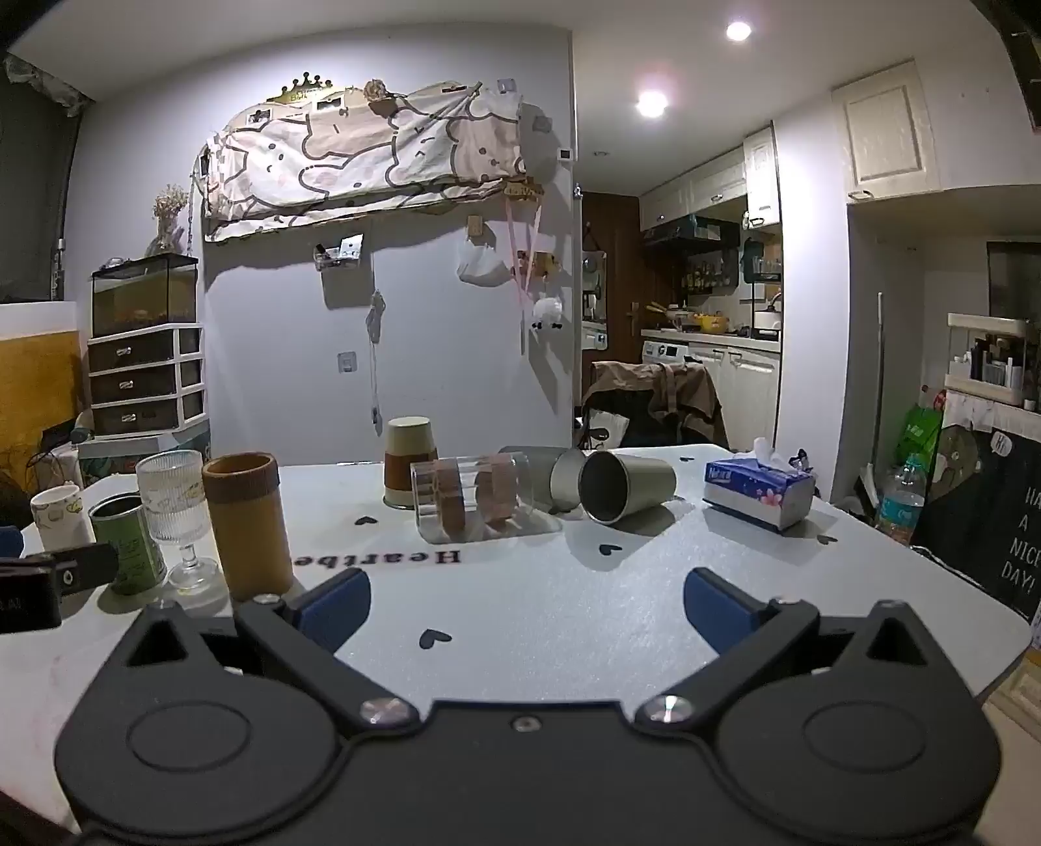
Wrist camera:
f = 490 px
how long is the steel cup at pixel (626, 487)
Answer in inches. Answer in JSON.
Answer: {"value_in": 4.6}
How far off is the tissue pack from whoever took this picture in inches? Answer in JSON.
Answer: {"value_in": 20.1}
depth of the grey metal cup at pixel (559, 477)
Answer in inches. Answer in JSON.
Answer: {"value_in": 22.2}
